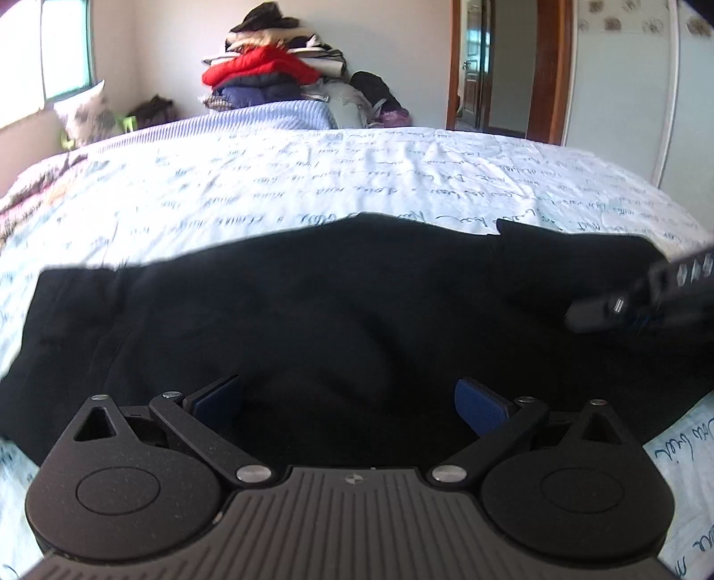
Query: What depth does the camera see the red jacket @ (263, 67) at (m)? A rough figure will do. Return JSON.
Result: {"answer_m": 1.49}
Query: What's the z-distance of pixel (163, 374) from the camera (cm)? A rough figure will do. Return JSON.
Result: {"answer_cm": 15}
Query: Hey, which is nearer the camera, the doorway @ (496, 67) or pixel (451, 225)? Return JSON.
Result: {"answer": "pixel (451, 225)"}
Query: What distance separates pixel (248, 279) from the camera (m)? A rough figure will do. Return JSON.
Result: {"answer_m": 0.21}
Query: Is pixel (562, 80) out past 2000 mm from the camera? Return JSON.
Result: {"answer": false}
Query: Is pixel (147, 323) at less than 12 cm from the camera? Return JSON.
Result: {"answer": false}
